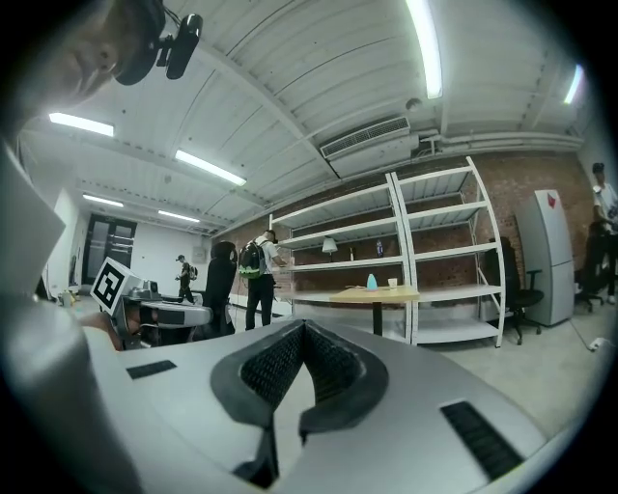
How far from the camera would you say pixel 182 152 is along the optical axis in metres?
1.402

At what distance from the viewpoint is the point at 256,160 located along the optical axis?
2281mm

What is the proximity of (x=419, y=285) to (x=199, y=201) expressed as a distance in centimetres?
504.2

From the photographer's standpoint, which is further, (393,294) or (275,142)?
(275,142)

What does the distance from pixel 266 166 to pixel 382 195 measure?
2.079m

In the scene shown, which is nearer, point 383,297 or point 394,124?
point 383,297

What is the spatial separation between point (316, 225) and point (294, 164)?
4.002ft

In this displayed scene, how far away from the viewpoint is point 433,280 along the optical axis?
156.5 centimetres

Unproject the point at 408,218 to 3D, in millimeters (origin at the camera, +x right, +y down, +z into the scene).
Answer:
(1069, -313, 1322)

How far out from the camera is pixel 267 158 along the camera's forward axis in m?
2.270

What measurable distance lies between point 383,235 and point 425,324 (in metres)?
1.324

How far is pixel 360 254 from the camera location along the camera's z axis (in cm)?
221.2

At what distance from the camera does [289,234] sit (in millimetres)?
3084

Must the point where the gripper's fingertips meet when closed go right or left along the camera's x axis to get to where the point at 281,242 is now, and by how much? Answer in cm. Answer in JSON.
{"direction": "left", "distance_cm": 38.7}

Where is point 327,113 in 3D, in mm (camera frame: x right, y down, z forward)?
(284, -1789, 1507)

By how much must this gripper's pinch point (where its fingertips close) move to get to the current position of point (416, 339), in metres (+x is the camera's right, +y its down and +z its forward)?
(1.080, 0.830, 0.973)

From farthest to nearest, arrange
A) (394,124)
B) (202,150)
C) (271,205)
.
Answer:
1. (271,205)
2. (202,150)
3. (394,124)

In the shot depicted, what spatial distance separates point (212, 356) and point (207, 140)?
2.781 meters

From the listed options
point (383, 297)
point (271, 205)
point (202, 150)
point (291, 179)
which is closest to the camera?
point (383, 297)

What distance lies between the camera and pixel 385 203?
1927 mm

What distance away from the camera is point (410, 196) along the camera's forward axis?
1.703 m

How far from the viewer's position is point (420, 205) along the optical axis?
1.775 metres

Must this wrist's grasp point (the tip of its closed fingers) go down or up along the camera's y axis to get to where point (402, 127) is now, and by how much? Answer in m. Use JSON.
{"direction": "up", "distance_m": 1.589}

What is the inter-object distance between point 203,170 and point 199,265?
411.8cm

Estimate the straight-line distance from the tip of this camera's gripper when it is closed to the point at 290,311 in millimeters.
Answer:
2908

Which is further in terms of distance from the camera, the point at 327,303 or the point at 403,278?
the point at 327,303

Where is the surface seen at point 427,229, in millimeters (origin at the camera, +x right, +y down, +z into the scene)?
(1686, -271, 1683)
